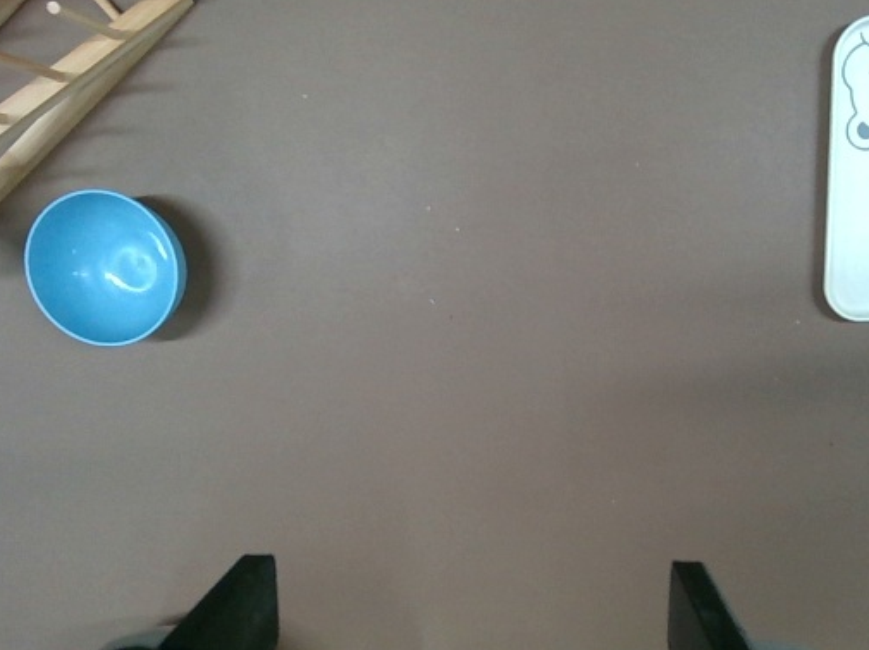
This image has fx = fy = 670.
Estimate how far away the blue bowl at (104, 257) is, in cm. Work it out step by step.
Real size ≈ 13.2 cm
Edges: (51, 318), (154, 215)
Size in the image = √((154 − 51)² + (318 − 215)²) = 146 px
Depth = focal length × real size / size in the image = 670 × 13.2 / 146 = 60.6 cm
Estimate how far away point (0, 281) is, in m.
0.629
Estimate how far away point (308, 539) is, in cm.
66.7
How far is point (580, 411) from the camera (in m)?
0.643
